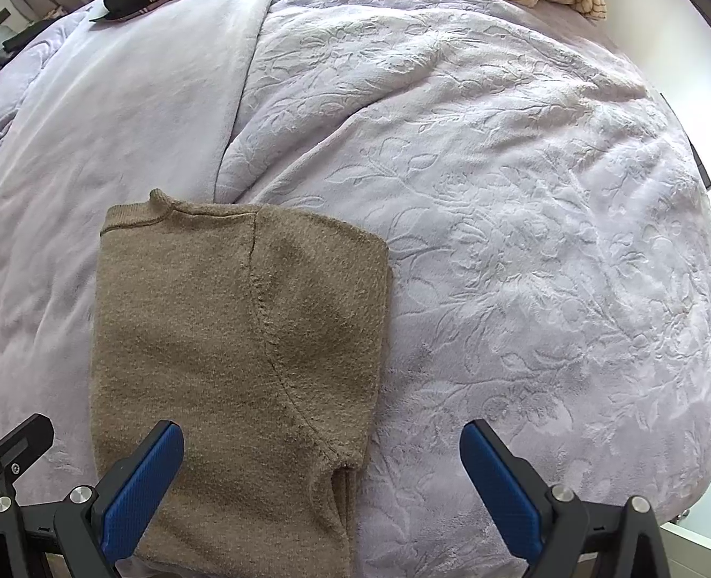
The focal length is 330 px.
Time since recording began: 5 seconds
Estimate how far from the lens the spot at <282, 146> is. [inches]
roughly 11.4 in

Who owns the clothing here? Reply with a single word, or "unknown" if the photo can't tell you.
Unknown

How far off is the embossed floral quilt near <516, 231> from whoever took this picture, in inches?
roughly 10.2 in

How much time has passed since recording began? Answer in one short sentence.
5 seconds have passed since recording began.

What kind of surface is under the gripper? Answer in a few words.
A pale, soft bedcover

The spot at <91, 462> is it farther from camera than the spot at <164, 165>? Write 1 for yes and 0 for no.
0

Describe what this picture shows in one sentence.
A folded brown knit garment lies on a pale, leaf-patterned bedcover, with gripper fingers with blue pads reaching in from the bottom of the view.

